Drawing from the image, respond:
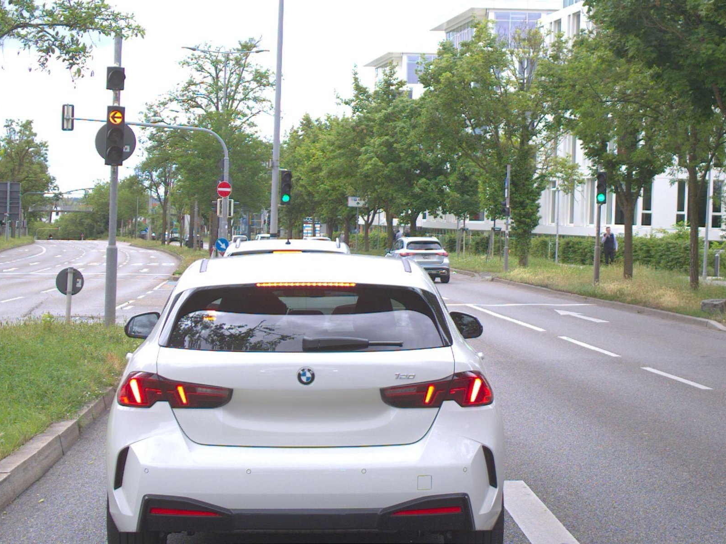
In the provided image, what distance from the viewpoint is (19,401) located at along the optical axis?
1220cm

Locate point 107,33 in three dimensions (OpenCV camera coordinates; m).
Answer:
(-2.62, -2.43, 15.90)

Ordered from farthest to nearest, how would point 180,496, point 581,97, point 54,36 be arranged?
point 581,97
point 54,36
point 180,496

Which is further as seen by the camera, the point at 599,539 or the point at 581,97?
the point at 581,97

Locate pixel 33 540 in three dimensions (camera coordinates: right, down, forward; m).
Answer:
(-1.72, 1.40, 8.11)

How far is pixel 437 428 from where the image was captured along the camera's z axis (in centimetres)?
654

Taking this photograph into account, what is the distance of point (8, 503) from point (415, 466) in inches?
125

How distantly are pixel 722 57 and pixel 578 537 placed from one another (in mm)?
24538

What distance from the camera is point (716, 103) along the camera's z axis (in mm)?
33875

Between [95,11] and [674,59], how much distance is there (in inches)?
813

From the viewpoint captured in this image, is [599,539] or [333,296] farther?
[599,539]

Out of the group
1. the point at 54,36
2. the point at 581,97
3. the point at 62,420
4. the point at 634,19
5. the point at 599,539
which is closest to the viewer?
the point at 599,539

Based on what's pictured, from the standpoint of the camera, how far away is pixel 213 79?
79.4 meters

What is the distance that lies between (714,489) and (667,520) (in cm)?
117

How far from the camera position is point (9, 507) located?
8700 mm

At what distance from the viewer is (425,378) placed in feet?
21.4

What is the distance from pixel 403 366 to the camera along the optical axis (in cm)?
650

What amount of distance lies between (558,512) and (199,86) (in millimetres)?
71523

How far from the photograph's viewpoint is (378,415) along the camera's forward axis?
6485 mm

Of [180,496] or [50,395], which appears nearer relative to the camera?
[180,496]

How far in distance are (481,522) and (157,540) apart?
136cm

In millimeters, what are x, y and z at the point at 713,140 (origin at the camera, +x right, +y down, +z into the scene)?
(8780, -3276, 39138)

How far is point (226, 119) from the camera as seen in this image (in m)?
66.3
